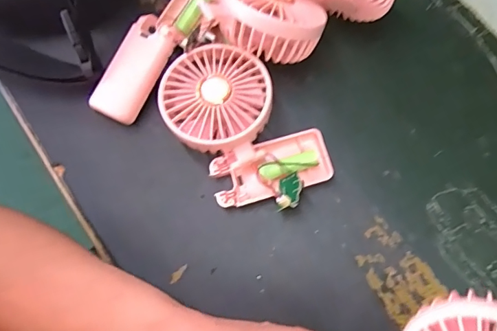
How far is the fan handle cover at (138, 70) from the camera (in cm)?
36.3
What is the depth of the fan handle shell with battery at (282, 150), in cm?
34.3
